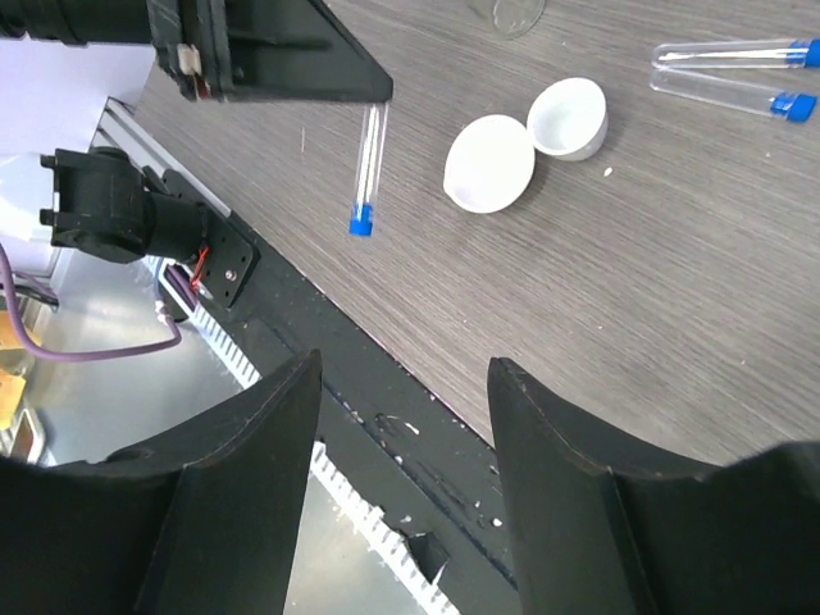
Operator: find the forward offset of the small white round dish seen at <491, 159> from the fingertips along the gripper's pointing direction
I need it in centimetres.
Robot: 21cm.
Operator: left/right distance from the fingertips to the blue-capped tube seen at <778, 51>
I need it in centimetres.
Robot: Right: 20cm.
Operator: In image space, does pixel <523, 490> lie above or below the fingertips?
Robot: Below.
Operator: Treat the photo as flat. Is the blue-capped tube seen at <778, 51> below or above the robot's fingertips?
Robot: Above.
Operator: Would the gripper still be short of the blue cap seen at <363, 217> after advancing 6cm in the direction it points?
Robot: Yep.
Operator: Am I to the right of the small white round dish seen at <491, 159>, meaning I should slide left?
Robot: Nope.
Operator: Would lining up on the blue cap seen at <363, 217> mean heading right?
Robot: Nope.
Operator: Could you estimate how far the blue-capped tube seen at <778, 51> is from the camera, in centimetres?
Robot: 26cm.
